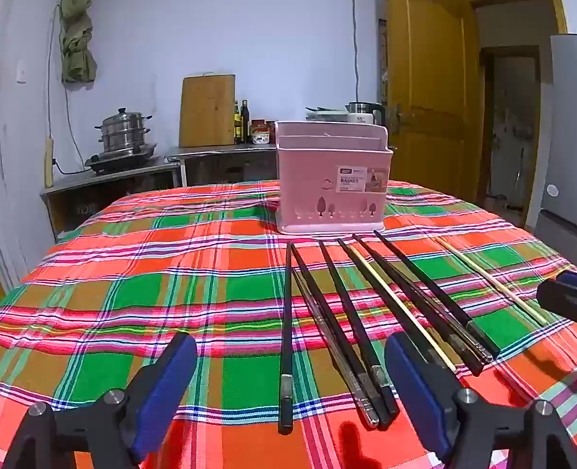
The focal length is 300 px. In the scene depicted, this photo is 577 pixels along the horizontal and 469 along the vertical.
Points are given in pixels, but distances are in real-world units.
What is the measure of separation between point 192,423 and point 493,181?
4019 millimetres

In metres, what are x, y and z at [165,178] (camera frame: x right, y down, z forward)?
(-0.592, -0.276, 1.317)

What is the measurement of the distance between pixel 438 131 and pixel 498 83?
89.92 inches

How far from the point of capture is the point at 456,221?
41.9 cm

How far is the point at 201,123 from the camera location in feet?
5.230

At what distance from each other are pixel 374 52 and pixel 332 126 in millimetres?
1793

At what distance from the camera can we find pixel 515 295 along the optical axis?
22.4 centimetres

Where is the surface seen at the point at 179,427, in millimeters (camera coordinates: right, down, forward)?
(-60, 103, 127)

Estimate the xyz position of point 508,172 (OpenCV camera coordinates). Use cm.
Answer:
(291.7, -89.4, 307.1)

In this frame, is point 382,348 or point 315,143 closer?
point 382,348

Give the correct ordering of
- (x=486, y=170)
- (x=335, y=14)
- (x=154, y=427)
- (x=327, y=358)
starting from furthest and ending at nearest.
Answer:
(x=486, y=170) > (x=335, y=14) > (x=327, y=358) > (x=154, y=427)

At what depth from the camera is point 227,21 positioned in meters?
1.443

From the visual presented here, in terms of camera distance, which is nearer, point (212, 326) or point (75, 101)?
point (212, 326)

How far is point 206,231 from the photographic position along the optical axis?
0.376 m

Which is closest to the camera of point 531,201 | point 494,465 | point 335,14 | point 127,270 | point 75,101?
point 494,465

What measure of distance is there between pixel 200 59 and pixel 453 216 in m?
1.678

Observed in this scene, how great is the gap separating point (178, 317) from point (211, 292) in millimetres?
40

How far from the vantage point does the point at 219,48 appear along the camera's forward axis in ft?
4.917

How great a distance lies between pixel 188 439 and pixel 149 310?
0.430 ft

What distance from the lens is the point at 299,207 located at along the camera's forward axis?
37.3 cm

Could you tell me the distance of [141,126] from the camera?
1.320m

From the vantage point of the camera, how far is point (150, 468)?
0.326ft
